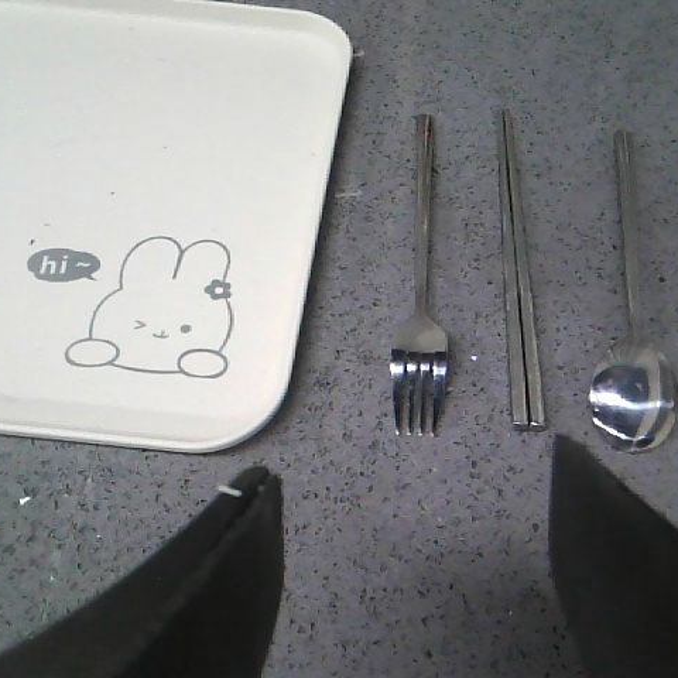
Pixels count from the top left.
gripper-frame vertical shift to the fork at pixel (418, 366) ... down by 53 mm
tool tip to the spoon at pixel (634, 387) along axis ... 175 mm
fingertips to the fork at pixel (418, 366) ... 185 mm
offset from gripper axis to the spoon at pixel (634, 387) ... right by 94 mm, down by 61 mm
